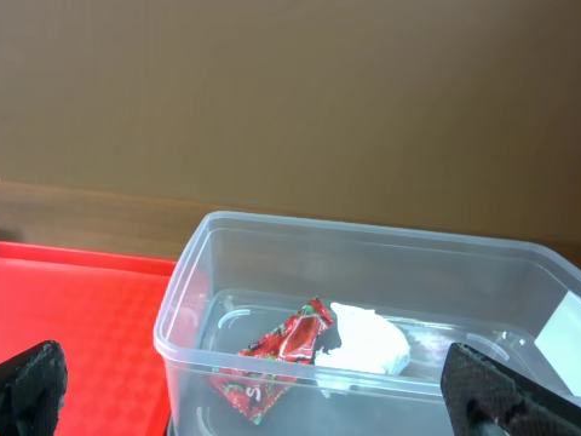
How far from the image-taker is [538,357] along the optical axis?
0.357 metres

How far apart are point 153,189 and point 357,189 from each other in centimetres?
31.7

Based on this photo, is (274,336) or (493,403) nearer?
(493,403)

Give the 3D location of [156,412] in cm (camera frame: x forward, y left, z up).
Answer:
(27.5, 9.7, -14.0)

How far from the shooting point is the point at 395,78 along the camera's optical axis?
53.7cm

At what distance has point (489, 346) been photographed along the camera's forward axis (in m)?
0.386

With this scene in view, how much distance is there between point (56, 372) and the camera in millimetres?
86

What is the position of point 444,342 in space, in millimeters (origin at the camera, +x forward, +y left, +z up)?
(384, -144, -117)

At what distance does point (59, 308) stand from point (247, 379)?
0.247 meters

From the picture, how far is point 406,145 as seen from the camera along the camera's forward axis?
574 mm

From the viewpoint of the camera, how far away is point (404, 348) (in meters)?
0.321

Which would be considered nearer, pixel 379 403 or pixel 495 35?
pixel 379 403

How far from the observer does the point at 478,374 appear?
8.4 cm

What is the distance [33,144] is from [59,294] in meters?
0.326

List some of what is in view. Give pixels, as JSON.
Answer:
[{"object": "tub", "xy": [185, 327]}]

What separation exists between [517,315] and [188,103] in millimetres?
467

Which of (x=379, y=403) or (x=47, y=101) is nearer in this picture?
(x=379, y=403)

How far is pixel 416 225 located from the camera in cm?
62.6
